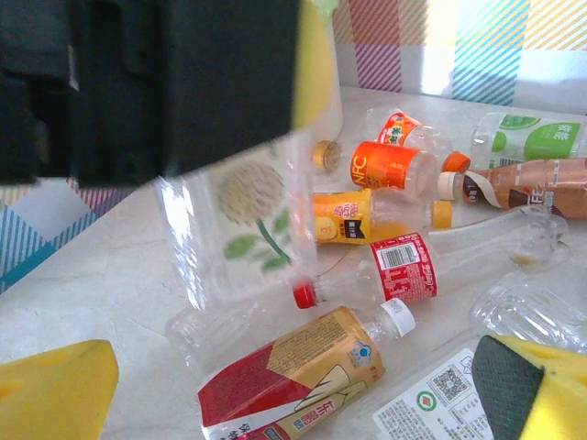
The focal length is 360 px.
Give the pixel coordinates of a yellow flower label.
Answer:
[242, 220]

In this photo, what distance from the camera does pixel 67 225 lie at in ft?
2.069

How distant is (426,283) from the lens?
0.310 m

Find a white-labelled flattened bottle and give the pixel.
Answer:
[432, 403]

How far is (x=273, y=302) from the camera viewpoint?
15.39 inches

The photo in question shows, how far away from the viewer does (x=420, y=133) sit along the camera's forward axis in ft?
1.452

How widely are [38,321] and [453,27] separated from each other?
27.30 inches

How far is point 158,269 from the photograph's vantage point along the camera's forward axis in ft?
1.564

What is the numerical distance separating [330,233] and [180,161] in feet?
1.019

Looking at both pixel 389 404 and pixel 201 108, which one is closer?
pixel 201 108

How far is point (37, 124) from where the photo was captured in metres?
0.077

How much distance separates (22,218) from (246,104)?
63.8 cm

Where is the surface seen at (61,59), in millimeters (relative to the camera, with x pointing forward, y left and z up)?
(72, 46, 33)

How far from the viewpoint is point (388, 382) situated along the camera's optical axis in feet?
0.990

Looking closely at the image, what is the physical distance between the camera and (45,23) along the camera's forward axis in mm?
69

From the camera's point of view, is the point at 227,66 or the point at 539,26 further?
the point at 539,26

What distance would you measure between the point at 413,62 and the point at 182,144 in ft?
1.936

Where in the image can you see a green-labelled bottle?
(528, 137)

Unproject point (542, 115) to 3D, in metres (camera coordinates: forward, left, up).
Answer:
(0.476, -0.338, 0.141)

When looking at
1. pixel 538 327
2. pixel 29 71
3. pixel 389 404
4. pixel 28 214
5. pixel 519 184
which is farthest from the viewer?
pixel 28 214
